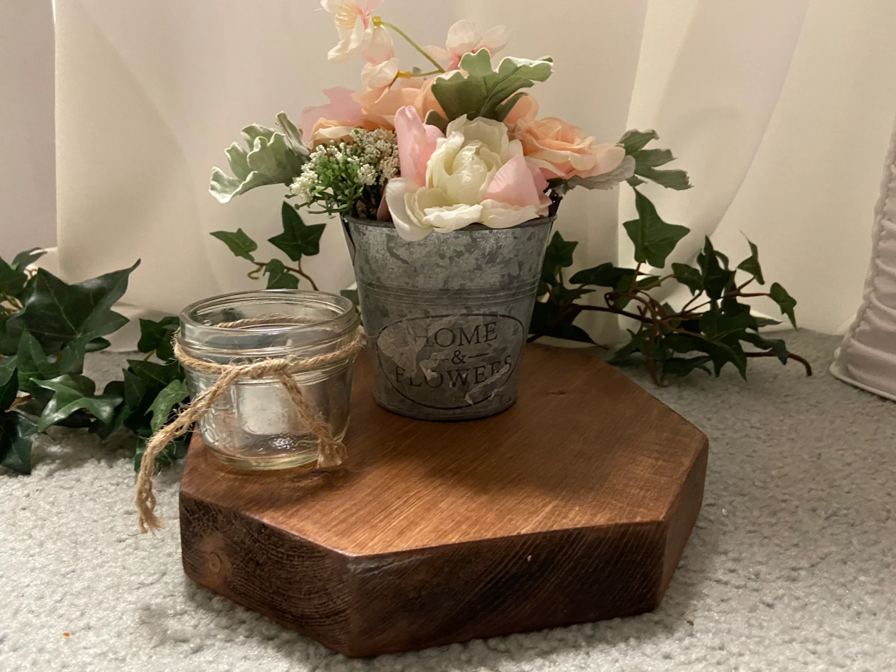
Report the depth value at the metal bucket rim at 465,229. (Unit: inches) 17.2
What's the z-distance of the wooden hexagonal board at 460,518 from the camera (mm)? 390
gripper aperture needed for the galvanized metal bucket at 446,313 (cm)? 8.2
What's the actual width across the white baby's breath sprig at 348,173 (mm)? 46
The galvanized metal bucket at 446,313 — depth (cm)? 45.3
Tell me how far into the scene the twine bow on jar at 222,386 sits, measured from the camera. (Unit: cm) 40.4
